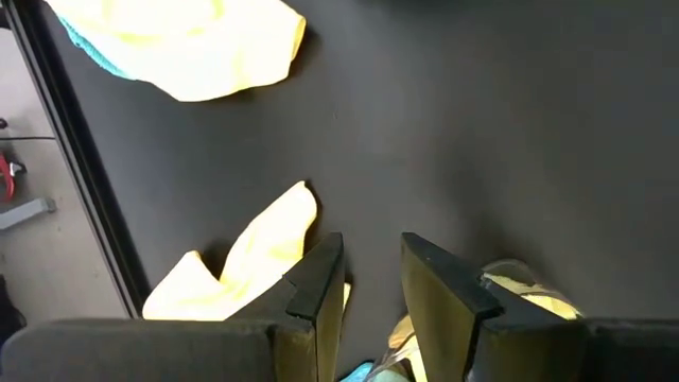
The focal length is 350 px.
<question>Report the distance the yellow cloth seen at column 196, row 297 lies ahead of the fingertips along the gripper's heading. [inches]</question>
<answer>around 8.2 inches</answer>
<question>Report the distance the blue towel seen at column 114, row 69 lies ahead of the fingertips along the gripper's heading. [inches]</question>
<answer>around 12.1 inches</answer>
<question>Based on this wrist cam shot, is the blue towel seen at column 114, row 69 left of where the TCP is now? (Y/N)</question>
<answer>Y</answer>
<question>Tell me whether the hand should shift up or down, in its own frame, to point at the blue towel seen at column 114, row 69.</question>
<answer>up</answer>
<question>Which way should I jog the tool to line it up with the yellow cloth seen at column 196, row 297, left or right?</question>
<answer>left</answer>
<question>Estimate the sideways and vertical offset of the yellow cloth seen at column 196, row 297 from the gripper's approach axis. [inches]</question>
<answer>left by 6.5 inches, down by 6.8 inches</answer>
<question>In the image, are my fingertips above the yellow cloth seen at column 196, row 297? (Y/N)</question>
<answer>Y</answer>
